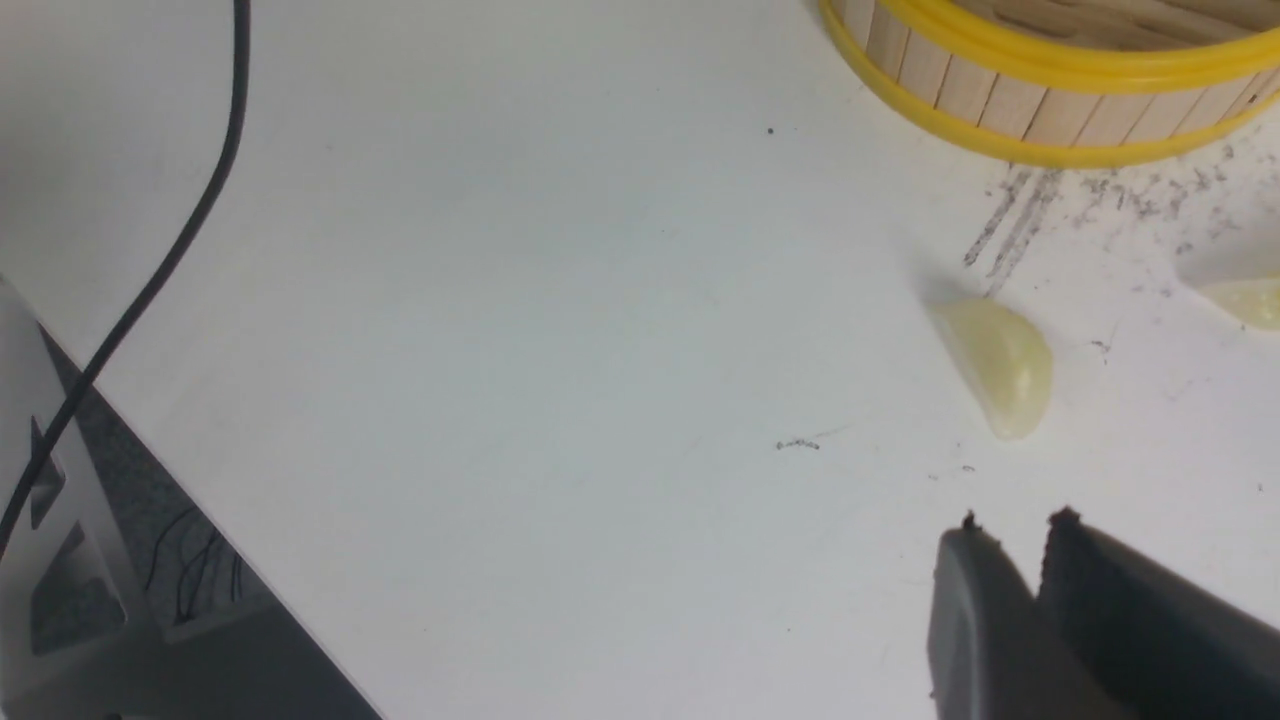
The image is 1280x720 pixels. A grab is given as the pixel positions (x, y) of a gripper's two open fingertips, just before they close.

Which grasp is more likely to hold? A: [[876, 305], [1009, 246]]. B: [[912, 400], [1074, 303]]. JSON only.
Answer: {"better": "B", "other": "misses"}

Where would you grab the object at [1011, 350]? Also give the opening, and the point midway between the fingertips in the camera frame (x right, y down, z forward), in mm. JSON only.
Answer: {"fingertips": [[940, 378], [1062, 335]], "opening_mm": 49, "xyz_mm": [131, -8, 348]}

